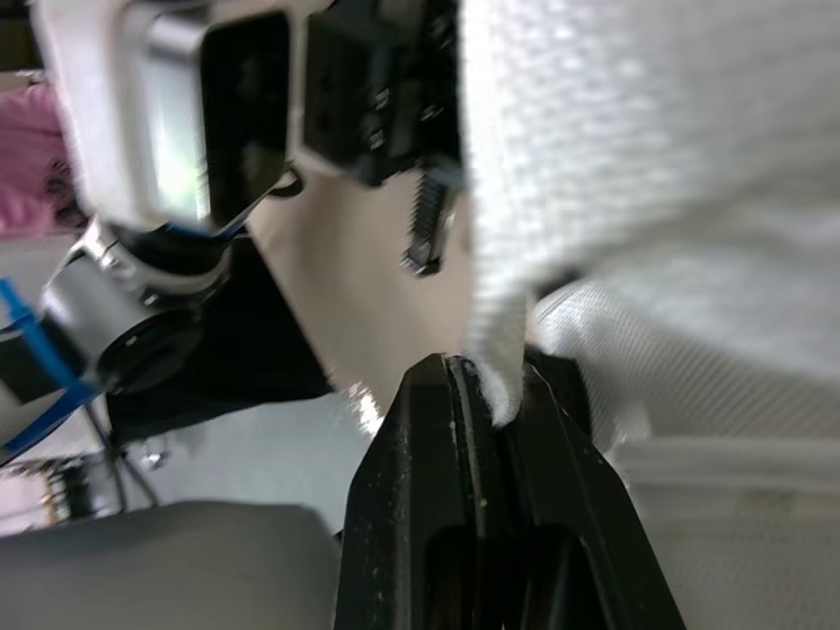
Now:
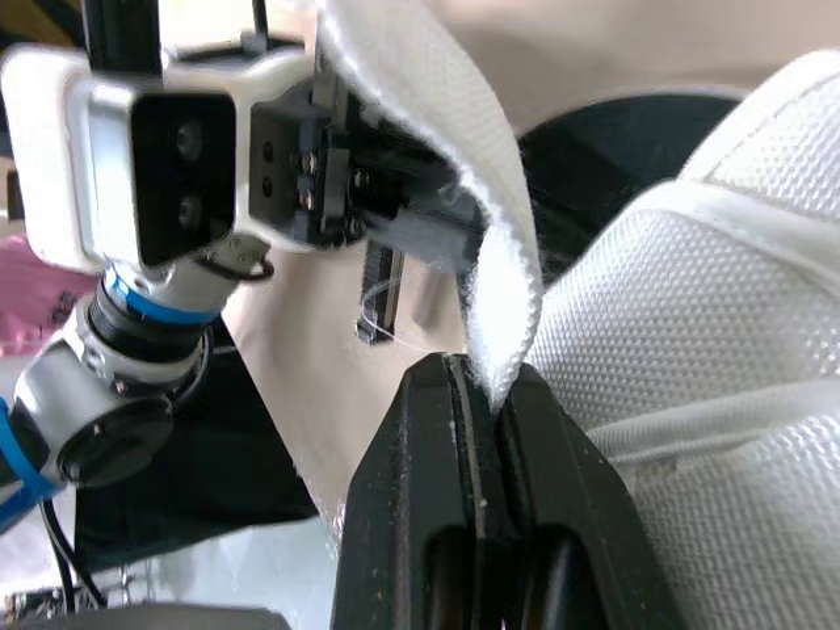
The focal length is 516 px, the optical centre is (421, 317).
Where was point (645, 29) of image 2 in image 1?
out of view
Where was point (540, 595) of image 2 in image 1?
on the gripper
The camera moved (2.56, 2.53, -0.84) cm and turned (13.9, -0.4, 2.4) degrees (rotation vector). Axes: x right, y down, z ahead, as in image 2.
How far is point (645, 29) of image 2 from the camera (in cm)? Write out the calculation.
Match in image 1: out of view, so can't triangulate
Depth ≈ 15.7 cm
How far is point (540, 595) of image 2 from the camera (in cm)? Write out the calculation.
Match in image 1: it moves with the camera, so can't triangulate
Depth ≈ 5.8 cm
